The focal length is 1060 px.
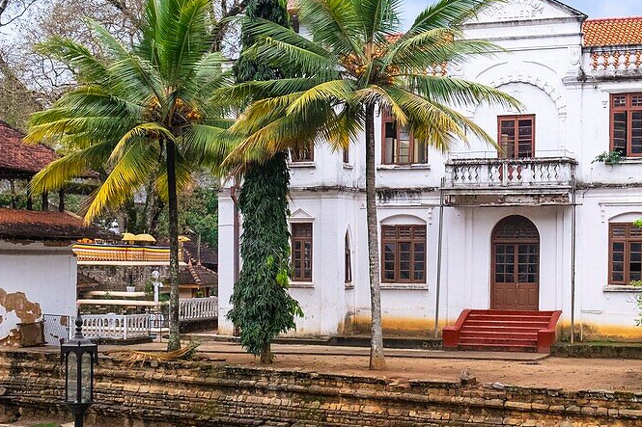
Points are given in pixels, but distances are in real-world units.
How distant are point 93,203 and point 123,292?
37.9ft

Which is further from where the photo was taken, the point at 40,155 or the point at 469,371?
the point at 40,155

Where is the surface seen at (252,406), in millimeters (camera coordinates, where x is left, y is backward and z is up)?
(1264, -19901, -3572)

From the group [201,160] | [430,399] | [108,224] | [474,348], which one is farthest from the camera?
[108,224]

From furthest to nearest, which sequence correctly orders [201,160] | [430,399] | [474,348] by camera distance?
[474,348]
[201,160]
[430,399]

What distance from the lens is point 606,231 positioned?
25335mm

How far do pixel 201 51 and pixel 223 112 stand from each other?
1.83 m

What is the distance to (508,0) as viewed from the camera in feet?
85.4

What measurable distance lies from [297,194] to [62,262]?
6128 millimetres

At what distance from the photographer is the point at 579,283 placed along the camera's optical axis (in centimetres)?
2557

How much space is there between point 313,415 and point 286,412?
23.5 inches

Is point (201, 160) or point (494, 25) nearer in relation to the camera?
point (201, 160)

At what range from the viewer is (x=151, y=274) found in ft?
115

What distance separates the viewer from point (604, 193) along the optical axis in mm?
25291

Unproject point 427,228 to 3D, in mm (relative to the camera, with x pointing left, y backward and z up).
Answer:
(-2745, -27302, -398)

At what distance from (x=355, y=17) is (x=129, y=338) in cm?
1051

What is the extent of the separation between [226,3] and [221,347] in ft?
39.6

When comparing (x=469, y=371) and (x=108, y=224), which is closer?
(x=469, y=371)

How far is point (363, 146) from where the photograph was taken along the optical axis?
28049 millimetres

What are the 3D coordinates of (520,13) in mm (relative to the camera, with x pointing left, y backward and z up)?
(-4994, -26073, 5017)

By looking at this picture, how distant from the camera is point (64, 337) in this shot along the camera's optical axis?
80.7 feet

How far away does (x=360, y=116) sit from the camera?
2050 centimetres

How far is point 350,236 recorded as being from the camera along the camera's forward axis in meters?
27.8
